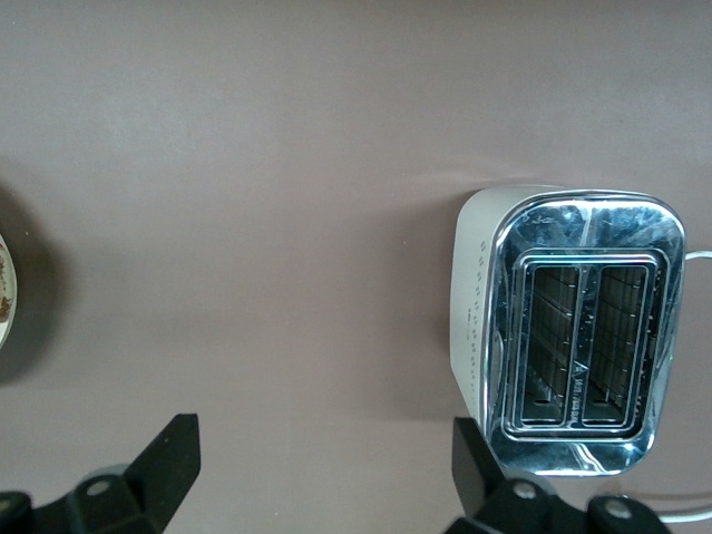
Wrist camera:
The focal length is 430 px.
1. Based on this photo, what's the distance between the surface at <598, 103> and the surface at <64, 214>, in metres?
0.637 m.
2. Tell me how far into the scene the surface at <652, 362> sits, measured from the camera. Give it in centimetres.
34.6 cm.
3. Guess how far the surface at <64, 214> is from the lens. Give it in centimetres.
52.1 cm.
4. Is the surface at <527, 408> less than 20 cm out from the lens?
No.
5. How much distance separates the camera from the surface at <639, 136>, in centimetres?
48.0 cm.
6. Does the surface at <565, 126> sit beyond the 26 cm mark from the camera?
Yes.
